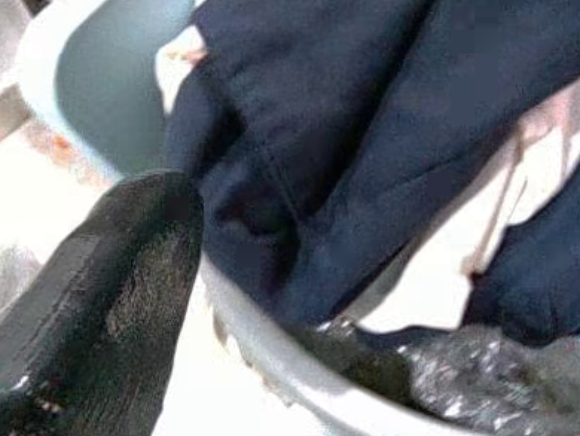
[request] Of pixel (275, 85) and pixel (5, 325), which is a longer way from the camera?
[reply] Pixel (275, 85), by depth.
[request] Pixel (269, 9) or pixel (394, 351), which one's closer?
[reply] Pixel (269, 9), I think.
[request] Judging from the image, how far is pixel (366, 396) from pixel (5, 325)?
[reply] roughly 16.3 cm
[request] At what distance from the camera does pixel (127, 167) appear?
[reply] It's about 34.1 cm away.
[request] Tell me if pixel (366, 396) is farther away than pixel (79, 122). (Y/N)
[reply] N
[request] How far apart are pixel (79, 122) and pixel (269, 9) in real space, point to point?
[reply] Just about 16.1 cm.
